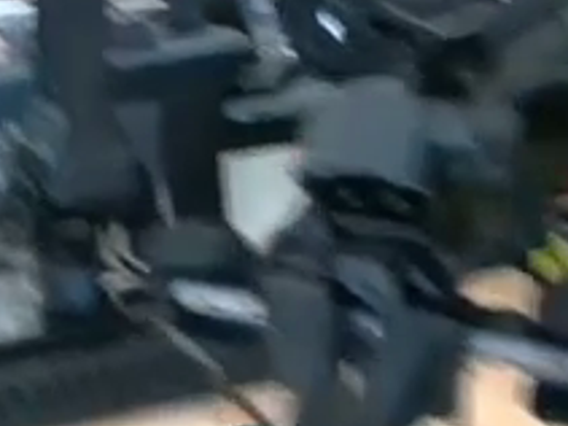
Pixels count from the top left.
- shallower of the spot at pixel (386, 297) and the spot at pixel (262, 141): the spot at pixel (386, 297)
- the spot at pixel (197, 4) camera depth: 104.2 cm
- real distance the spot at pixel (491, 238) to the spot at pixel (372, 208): 4.3 cm
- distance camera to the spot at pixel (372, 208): 31.5 cm
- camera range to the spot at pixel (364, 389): 31.2 cm
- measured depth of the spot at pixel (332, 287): 32.3 cm
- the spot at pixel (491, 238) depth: 31.5 cm
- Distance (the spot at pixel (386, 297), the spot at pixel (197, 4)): 78.9 cm
